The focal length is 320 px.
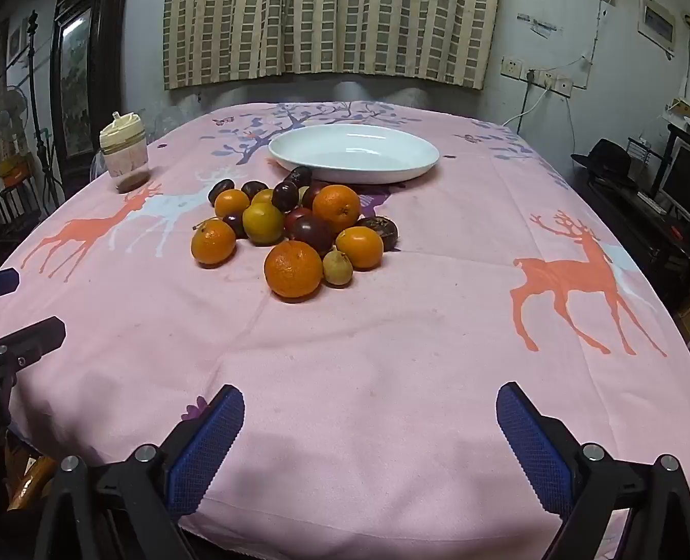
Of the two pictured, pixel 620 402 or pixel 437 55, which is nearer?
pixel 620 402

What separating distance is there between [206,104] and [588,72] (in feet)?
5.77

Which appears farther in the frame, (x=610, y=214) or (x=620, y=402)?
(x=610, y=214)

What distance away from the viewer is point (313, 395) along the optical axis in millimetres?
159

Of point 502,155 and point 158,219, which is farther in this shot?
point 502,155

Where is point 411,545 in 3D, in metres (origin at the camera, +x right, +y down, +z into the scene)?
(0.027, 0.119, 0.101)

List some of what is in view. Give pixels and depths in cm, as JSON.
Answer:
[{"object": "white oval ceramic dish", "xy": [353, 153], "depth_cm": 48.9}]

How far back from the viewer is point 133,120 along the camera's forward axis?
37.4cm

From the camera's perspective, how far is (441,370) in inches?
6.97

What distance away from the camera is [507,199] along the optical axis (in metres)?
0.38

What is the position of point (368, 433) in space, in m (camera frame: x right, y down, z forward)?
(0.011, 0.076, 0.143)

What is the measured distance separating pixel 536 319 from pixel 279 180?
345mm

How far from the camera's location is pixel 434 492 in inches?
4.63

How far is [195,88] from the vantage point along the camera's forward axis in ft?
3.93

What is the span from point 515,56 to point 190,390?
57.88 inches

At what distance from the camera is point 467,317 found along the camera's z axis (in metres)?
0.22

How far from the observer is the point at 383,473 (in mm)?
126

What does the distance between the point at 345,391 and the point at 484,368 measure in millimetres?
89
